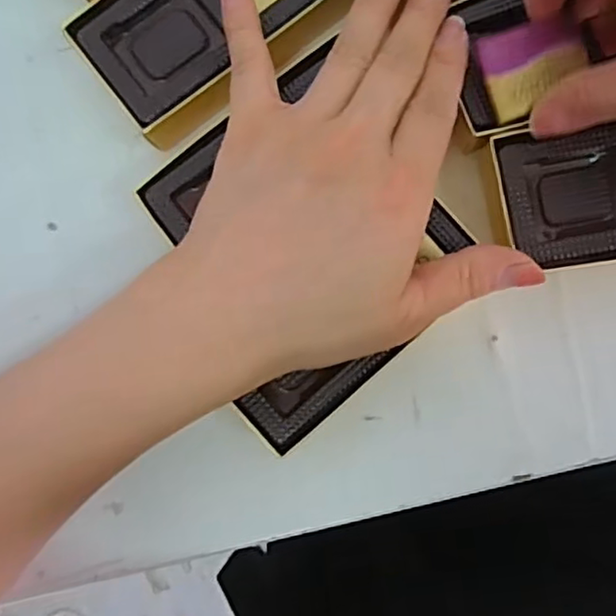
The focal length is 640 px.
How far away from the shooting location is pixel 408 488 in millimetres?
278

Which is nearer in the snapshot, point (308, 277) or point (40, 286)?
point (308, 277)

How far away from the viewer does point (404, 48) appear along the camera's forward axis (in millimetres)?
229

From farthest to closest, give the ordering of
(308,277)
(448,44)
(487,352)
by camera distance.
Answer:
1. (487,352)
2. (448,44)
3. (308,277)

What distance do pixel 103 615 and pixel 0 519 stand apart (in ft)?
3.036

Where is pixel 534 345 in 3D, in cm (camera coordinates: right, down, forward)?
(10.0, 1.6, 27.1)

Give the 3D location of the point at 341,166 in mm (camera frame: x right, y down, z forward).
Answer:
(12, -49, 213)

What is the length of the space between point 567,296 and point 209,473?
0.173 metres

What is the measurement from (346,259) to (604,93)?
4.16 inches

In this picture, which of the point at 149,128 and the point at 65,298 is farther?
the point at 65,298

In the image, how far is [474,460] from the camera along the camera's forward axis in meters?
0.276

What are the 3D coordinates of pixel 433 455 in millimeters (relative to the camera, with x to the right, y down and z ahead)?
(55, 63, 278)

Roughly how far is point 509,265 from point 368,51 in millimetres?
96

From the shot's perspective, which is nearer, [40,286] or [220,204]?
[220,204]

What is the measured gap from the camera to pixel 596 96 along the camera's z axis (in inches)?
8.19

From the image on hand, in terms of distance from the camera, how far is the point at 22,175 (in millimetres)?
290

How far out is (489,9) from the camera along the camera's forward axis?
0.242 metres

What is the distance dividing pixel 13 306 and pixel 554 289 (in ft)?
0.776

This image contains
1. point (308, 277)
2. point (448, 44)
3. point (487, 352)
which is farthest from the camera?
point (487, 352)

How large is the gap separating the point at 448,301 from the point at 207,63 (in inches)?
5.60

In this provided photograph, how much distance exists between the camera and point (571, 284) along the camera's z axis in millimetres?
269

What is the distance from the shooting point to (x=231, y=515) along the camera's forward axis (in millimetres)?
281

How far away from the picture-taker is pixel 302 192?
0.214 meters
